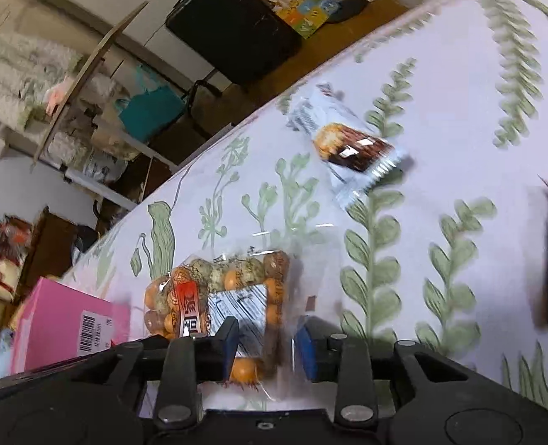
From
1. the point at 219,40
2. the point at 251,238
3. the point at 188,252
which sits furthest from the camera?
the point at 219,40

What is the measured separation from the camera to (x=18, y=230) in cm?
109.2

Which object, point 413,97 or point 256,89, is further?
point 256,89

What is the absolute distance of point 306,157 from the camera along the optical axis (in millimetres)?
206

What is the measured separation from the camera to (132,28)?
3.865ft

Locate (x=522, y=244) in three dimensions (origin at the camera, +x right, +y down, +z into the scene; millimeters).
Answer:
(100, 6, 94)

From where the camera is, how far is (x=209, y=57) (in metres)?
1.23

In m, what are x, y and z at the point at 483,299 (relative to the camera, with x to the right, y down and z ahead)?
(0.082, 0.028, 0.098)

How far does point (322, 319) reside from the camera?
145 millimetres

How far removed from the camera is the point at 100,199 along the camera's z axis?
1.75m

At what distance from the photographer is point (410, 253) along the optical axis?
129mm

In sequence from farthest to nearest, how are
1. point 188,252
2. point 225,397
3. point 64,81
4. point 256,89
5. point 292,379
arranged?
1. point 256,89
2. point 64,81
3. point 188,252
4. point 225,397
5. point 292,379

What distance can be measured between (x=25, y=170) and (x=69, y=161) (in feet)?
2.05

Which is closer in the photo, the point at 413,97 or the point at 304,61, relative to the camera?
the point at 413,97

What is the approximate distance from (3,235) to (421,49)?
1.78 m

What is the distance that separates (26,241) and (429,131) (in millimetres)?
1560

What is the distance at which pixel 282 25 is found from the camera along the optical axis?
118.2 cm

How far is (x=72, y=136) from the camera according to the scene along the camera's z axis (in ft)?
4.04

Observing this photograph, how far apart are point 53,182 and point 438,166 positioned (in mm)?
2095

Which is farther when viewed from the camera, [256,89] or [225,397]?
[256,89]

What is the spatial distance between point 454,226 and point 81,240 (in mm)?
1364

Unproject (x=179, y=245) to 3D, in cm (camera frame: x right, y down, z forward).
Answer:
(-8.7, 2.0, 27.3)

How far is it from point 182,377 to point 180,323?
105 millimetres
